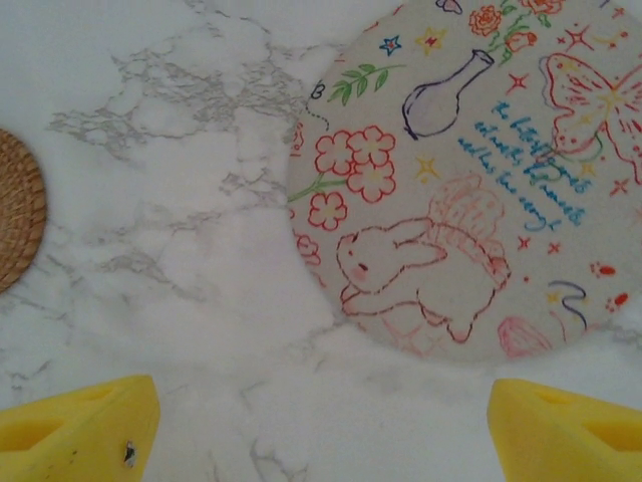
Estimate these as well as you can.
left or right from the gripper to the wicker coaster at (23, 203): left
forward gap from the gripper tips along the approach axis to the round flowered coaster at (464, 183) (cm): 10.8
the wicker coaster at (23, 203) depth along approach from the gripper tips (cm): 14.3
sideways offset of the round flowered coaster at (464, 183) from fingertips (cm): 6.5 to the right
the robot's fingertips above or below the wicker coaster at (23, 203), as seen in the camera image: below
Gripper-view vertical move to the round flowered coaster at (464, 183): up
